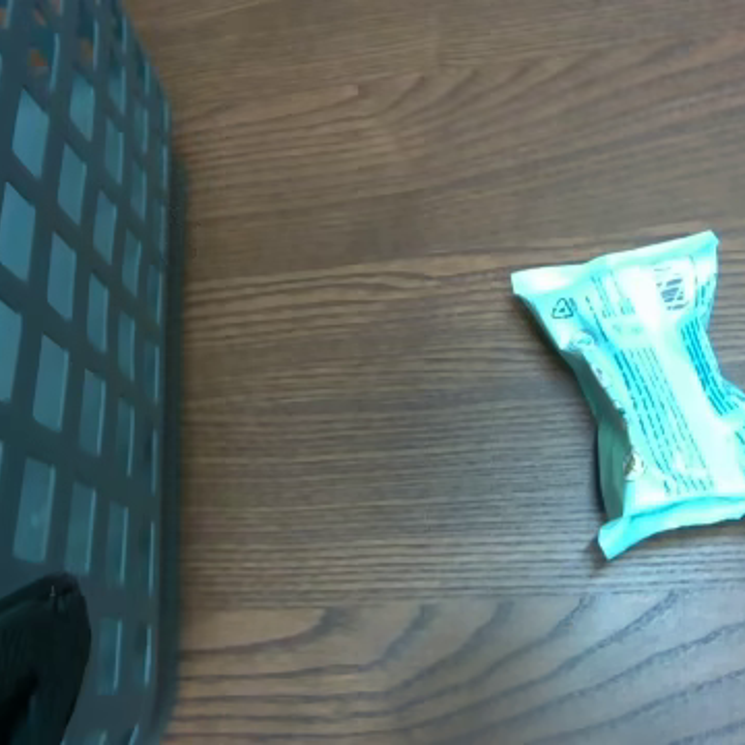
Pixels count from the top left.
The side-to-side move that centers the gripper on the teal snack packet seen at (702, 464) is 9.7 cm to the right.
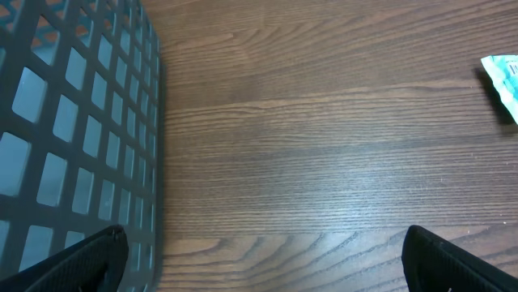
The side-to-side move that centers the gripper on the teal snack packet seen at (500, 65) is 25.3 cm to the right.
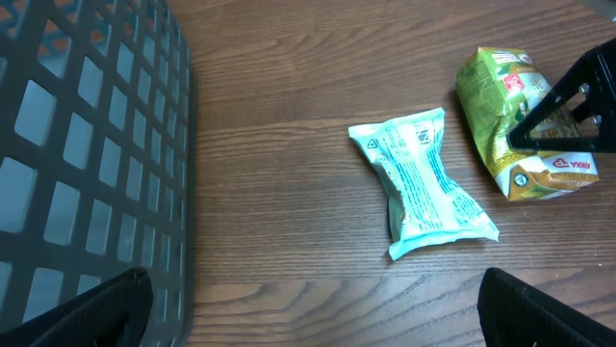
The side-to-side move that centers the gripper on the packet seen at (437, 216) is 9.7 cm to the right.
